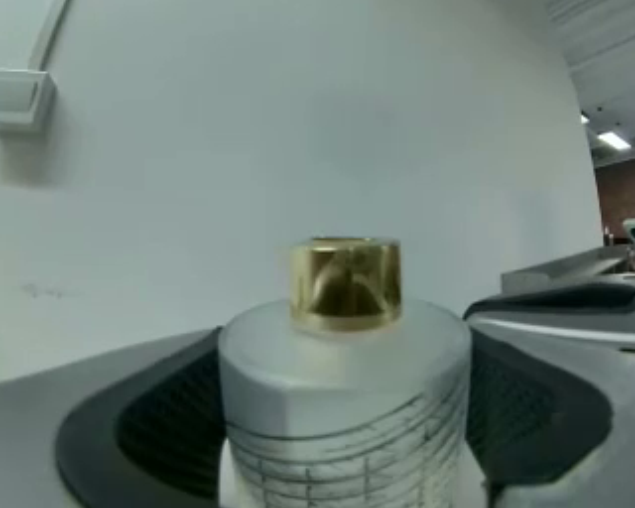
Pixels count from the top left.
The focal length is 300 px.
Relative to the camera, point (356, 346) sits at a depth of 75 mm.
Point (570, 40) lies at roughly 1509 mm from the camera.
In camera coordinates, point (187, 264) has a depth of 439 mm.
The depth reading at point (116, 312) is 400 mm.
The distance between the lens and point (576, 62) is 1768 mm.
